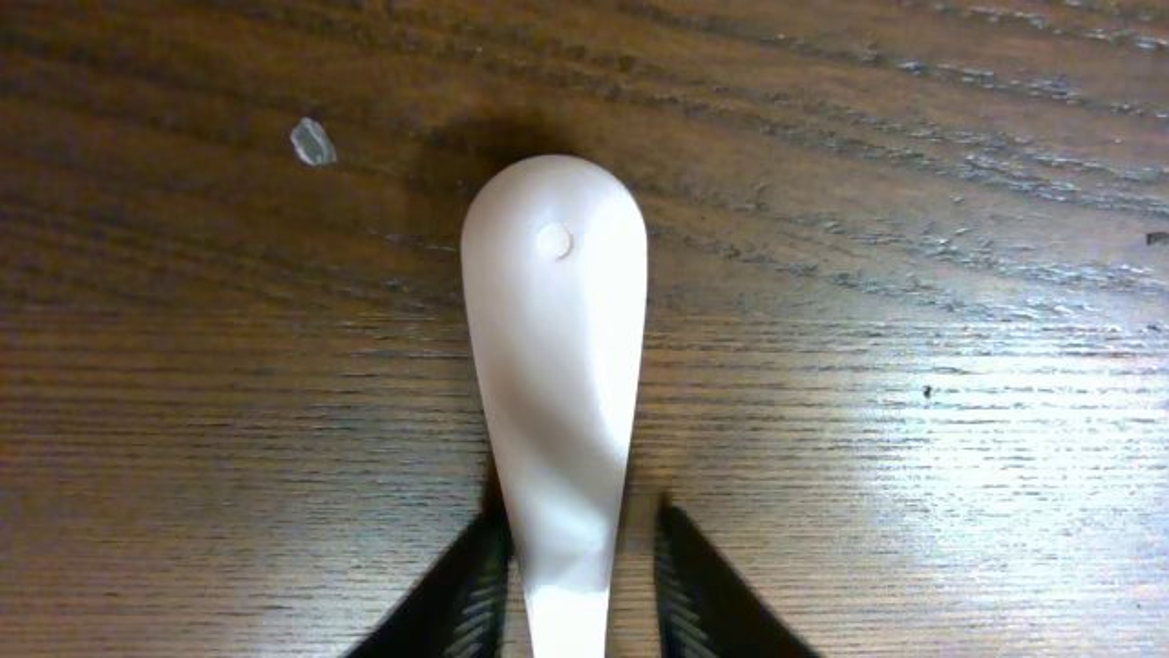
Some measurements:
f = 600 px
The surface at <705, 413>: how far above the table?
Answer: It's 0.0 centimeters up.
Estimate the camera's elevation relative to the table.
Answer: It's 7.2 centimeters up.
